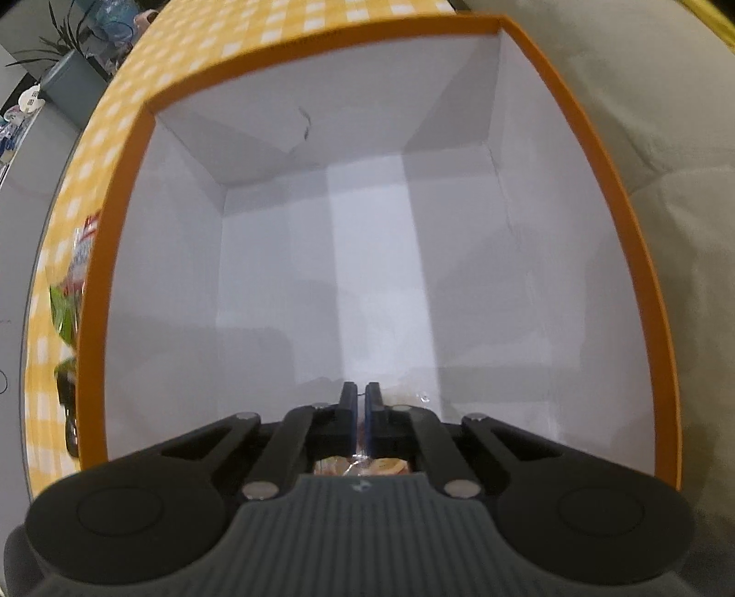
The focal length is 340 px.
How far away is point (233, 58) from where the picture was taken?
5.24 inches

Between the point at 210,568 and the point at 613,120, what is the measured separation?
0.483m

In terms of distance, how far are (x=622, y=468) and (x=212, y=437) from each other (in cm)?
9.9

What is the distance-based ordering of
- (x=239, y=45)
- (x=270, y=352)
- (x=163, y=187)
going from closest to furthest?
(x=163, y=187), (x=270, y=352), (x=239, y=45)

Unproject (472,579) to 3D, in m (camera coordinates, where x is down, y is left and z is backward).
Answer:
(0.036, -0.015, -0.034)

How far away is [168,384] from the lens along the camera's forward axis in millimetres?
160

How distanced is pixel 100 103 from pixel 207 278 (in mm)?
515

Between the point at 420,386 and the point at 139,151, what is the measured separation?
0.676ft

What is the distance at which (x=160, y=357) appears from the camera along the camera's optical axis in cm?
15.7

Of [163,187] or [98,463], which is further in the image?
[163,187]

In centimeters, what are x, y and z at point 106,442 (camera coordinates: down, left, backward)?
(5.7, 10.9, -10.8)

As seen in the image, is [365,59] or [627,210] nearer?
[627,210]

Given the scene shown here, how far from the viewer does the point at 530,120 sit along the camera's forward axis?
13.9 centimetres

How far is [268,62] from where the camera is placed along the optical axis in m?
0.138

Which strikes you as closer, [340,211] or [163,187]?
[163,187]

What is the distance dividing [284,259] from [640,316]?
0.654 feet

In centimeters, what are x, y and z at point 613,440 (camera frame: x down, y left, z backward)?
(5.1, -9.7, -9.9)

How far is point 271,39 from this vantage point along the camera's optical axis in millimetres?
310

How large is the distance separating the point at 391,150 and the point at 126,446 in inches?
9.17

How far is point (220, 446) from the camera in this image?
0.232ft

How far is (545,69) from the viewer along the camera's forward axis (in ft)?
0.344

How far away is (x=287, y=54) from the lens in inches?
5.35

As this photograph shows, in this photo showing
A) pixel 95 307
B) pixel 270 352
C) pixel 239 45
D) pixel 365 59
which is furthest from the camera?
pixel 239 45
